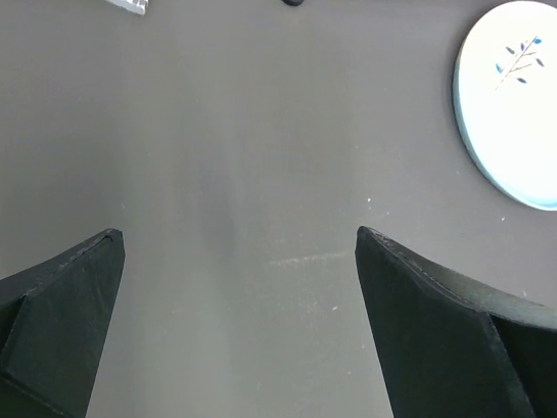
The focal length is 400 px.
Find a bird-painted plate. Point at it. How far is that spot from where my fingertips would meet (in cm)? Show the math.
Where the fingertips would meet: at (237, 238), depth ≈ 14.9 cm
Bird-painted plate: at (506, 67), depth ≈ 38.6 cm
Forward = object depth − fingertip depth = 38.6 − 14.9 = 23.7 cm
Right of the fingertips ≈ 26.4 cm
Down from the fingertips ≈ -13.5 cm
Total distance = √(forward² + right² + down²) = √(23.7² + 26.4² + (-13.5)²) = 38.0 cm
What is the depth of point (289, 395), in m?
0.297
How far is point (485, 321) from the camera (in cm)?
6.9
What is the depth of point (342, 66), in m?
0.340
